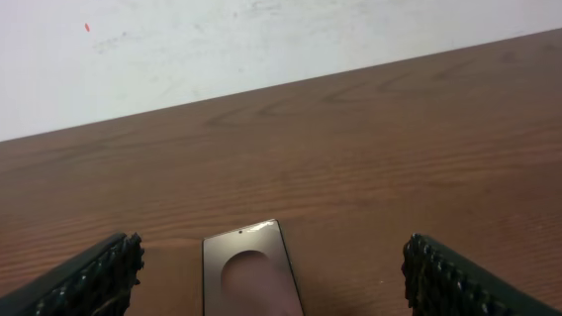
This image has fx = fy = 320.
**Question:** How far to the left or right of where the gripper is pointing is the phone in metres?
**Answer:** Left 0.019m.

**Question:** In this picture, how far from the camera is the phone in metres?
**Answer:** 0.270m.

